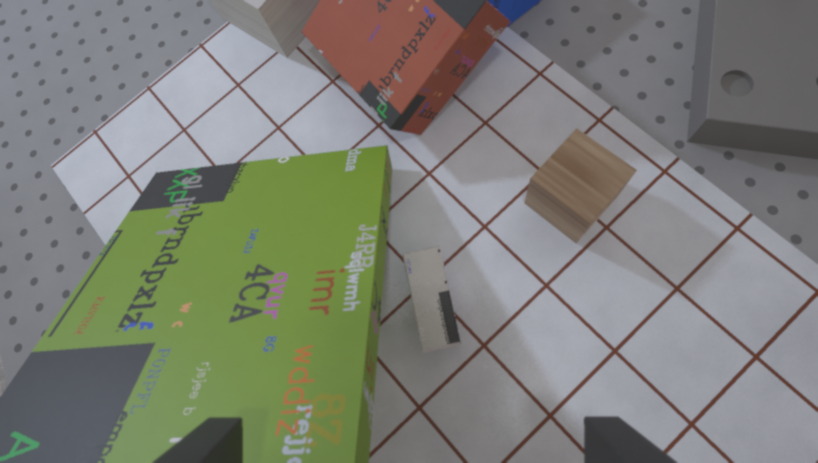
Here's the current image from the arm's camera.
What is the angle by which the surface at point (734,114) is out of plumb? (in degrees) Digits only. 90
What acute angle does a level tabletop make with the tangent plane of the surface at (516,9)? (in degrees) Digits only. 90
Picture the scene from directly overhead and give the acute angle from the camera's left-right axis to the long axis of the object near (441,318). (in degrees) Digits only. 79
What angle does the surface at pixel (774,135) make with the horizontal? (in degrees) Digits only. 90
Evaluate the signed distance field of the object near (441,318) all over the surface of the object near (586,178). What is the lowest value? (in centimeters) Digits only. 5
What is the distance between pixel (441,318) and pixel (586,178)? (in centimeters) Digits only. 10
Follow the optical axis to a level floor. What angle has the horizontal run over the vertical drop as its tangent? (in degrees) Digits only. 19
